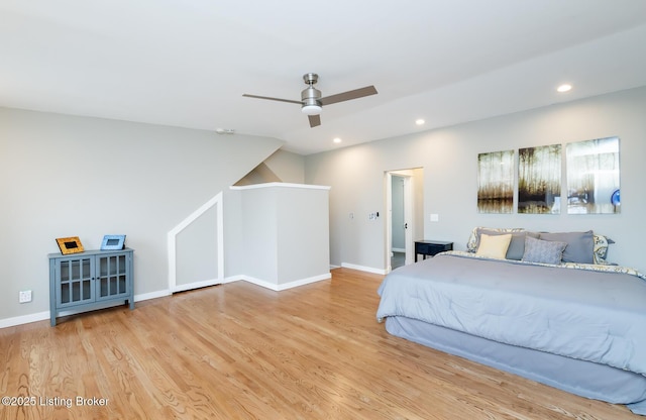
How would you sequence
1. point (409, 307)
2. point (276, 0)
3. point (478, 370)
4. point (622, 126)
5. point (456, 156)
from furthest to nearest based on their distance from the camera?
point (456, 156) > point (622, 126) > point (409, 307) > point (478, 370) > point (276, 0)

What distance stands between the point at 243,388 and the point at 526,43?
12.3 feet

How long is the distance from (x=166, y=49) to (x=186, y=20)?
54cm

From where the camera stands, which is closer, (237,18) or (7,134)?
(237,18)

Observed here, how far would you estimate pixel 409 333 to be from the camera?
316 cm

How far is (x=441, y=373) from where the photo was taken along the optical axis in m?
2.54

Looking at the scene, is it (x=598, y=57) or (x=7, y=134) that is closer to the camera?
(x=598, y=57)

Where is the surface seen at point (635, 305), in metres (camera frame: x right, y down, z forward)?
(2.23, 0.68, 2.16)

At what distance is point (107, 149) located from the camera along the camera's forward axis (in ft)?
14.4

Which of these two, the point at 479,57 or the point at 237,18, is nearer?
the point at 237,18

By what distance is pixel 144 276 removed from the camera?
4656 millimetres

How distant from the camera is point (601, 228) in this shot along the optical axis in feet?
12.4

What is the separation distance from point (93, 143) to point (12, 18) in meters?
2.42

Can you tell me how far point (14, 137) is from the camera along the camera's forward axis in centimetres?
377

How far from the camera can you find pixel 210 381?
246 cm

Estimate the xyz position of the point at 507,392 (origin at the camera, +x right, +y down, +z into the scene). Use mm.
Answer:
(1374, 1359, 2264)

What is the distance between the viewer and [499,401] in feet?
7.09

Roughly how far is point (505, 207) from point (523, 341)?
2.61 meters

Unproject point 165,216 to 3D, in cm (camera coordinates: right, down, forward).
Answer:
(-253, 11, 486)

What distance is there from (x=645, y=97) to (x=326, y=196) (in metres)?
4.40

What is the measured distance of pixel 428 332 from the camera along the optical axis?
9.92 ft

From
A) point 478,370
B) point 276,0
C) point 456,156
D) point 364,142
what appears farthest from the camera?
point 364,142

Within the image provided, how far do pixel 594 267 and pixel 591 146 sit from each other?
1.59 m
